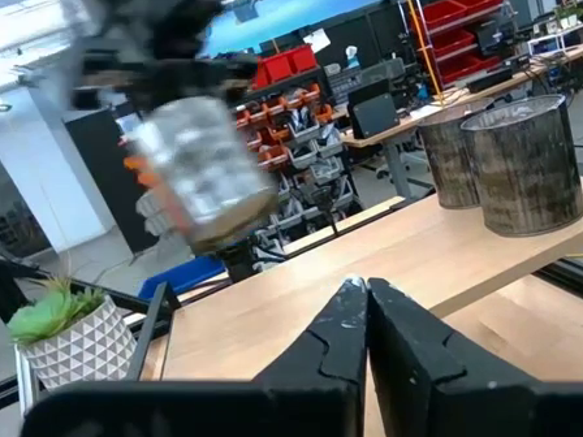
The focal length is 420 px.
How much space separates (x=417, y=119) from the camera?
222.0cm

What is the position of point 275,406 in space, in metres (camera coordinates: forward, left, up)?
(0.035, 0.001, -0.016)

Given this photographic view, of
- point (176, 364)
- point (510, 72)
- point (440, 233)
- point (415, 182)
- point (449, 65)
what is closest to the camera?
point (176, 364)

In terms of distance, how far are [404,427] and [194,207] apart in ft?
0.872

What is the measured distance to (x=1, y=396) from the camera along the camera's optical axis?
2.485 ft

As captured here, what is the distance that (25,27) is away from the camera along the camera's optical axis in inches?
156.77

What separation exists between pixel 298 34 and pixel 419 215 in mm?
4409

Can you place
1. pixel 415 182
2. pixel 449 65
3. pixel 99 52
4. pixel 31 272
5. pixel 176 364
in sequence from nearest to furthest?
pixel 99 52, pixel 176 364, pixel 31 272, pixel 415 182, pixel 449 65

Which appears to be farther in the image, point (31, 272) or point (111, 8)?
point (31, 272)

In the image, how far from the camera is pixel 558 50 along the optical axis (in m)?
2.550

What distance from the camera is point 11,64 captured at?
4.250 m

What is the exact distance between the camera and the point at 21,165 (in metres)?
4.476

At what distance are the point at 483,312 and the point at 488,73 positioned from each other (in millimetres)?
2375

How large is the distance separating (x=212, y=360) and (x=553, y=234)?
272mm

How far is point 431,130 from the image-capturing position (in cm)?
38.6

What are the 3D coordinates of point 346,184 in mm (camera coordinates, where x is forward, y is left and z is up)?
(2412, -324, 198)

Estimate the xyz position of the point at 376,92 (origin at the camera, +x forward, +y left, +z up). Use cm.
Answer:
(226.3, -46.9, 68.4)

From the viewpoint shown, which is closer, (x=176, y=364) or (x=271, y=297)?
(x=176, y=364)

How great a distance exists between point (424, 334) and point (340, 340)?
0.049ft

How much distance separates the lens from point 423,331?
0.236ft

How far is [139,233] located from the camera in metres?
4.295

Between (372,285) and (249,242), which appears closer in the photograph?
(372,285)

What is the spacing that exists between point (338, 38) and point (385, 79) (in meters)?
2.439
